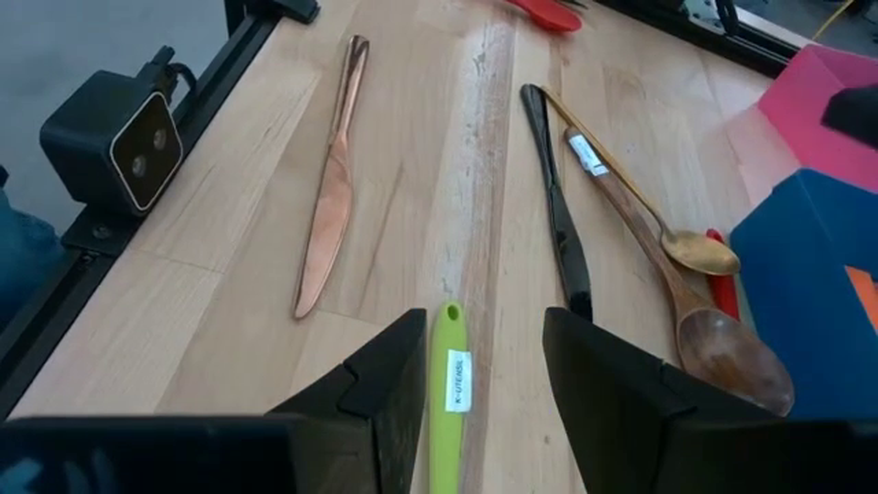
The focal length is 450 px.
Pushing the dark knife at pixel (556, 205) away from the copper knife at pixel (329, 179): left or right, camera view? right
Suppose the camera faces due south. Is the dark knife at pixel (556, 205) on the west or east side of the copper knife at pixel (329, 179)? west
